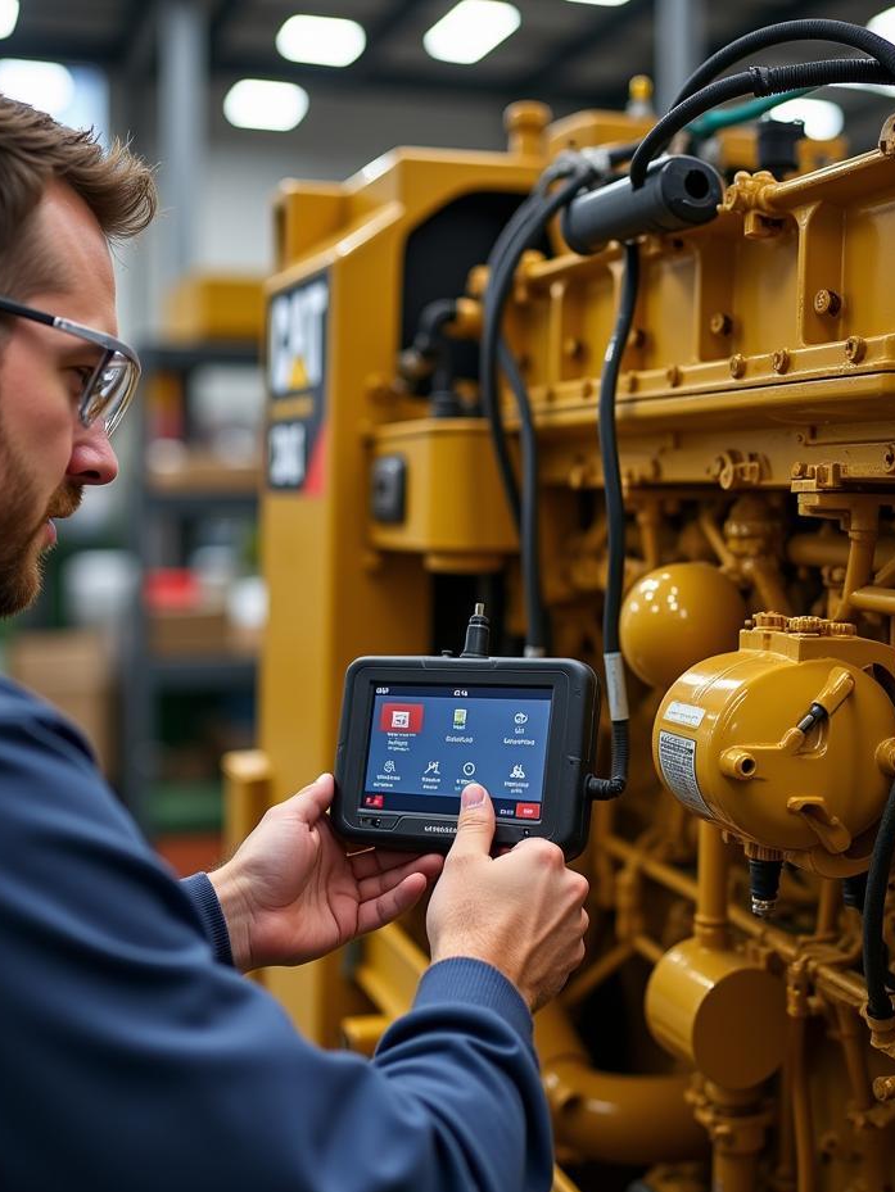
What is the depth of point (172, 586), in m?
5.609
